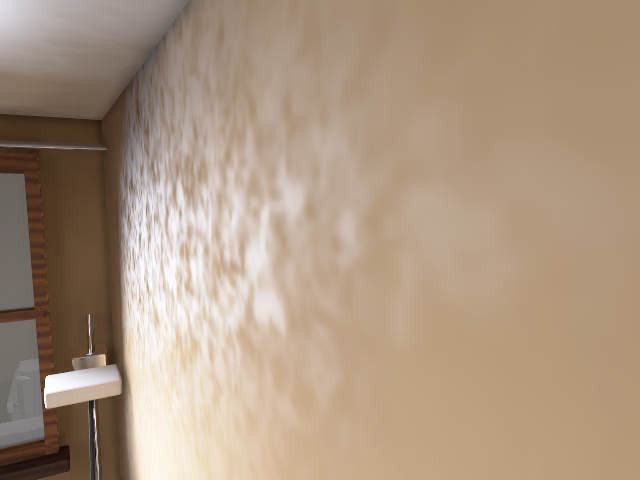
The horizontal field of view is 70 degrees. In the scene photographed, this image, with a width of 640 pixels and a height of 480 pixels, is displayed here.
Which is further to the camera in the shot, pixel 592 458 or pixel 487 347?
pixel 487 347

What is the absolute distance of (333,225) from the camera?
1.019 ft

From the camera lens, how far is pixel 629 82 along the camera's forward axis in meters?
0.144

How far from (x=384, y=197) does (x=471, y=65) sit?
8.4 centimetres

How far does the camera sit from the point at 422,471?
24.4 cm

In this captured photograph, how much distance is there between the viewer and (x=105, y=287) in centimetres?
215.3

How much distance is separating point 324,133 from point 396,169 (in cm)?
8.4

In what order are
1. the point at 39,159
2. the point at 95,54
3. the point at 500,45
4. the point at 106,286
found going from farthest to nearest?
the point at 106,286, the point at 39,159, the point at 95,54, the point at 500,45

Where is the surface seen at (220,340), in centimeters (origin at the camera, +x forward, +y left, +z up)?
(56.9, 12.3, -12.4)

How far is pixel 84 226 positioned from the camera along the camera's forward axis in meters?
2.078

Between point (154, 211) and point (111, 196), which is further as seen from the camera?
point (111, 196)

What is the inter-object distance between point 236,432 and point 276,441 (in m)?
0.127

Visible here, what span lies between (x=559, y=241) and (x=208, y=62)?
486 millimetres

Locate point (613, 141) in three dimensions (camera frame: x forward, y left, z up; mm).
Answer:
(150, -95, 32)

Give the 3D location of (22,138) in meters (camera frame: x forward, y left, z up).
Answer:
(1.923, 1.243, 0.424)

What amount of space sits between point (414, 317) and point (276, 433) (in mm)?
244

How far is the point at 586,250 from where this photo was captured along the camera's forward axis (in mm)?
159

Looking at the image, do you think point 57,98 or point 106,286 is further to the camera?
point 106,286

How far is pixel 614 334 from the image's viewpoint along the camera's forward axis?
6.02 inches

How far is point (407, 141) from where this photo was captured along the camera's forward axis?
23.9 cm

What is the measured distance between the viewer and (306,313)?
35.4 centimetres

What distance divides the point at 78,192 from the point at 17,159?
27.8 centimetres

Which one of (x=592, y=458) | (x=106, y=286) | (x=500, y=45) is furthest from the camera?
(x=106, y=286)
